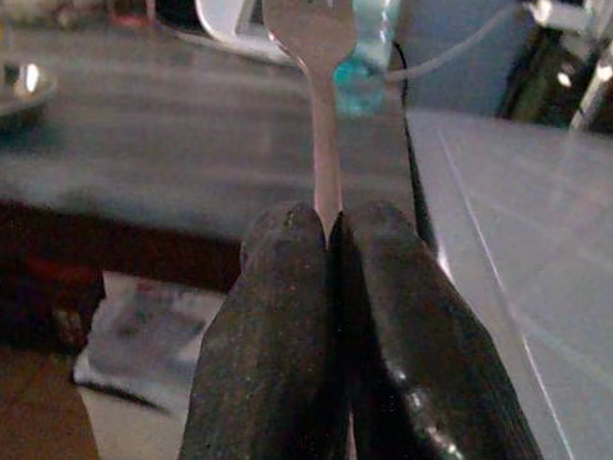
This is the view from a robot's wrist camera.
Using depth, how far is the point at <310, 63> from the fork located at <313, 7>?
around 1.9 centimetres

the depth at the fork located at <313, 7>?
around 13.4 centimetres

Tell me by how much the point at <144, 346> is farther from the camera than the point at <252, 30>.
around 16.7 centimetres

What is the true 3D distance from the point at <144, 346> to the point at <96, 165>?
around 52.4 centimetres

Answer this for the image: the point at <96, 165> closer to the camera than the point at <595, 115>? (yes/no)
yes

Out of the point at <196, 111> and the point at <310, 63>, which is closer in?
the point at <310, 63>

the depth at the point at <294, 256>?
around 7.4 centimetres

